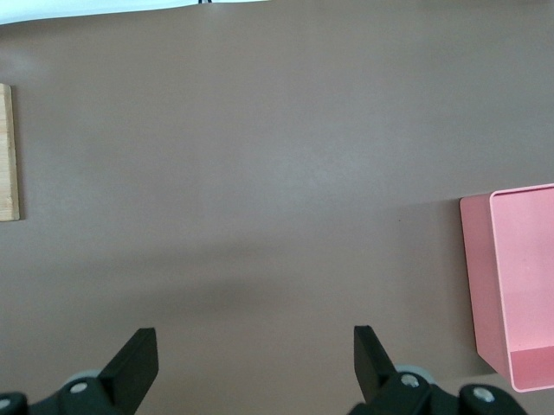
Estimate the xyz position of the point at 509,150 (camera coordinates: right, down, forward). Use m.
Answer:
(0.430, -0.109, 0.620)

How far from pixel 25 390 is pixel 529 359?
90.3 centimetres

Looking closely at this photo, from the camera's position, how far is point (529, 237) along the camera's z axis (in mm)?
618

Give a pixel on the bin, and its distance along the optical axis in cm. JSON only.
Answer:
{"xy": [519, 285], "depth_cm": 61.8}

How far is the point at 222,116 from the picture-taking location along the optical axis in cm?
60.7

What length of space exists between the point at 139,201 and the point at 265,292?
0.925 feet

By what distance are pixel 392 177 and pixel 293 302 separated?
29.2 cm

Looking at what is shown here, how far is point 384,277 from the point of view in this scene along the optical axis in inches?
24.29

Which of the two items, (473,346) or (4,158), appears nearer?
(4,158)

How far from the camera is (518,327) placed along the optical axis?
617 millimetres

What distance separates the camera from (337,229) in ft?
2.01

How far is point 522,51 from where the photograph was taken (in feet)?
2.03

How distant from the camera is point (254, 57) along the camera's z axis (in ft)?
1.99

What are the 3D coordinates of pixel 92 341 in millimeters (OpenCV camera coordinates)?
(-340, 241, 605)

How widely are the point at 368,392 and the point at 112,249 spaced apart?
0.58m

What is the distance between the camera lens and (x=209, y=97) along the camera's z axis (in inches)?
23.85
